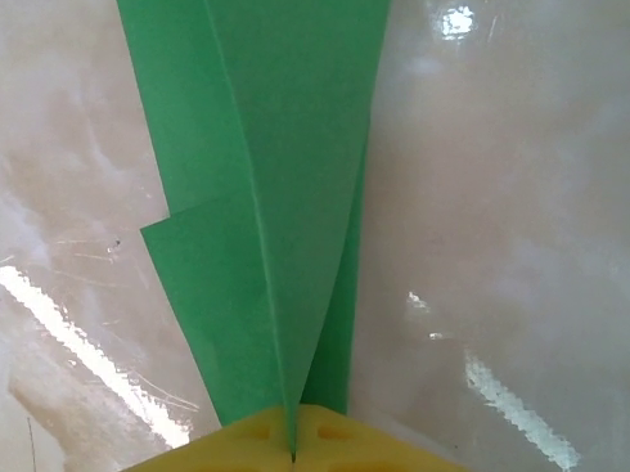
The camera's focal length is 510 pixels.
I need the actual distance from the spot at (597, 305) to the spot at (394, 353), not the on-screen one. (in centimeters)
4.0

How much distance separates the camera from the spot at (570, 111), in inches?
3.9

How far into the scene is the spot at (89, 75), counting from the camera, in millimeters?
102

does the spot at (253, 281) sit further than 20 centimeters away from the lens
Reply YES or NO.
NO.

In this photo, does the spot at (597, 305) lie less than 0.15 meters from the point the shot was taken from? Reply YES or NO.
YES.

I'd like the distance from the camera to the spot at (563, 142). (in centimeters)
9.9

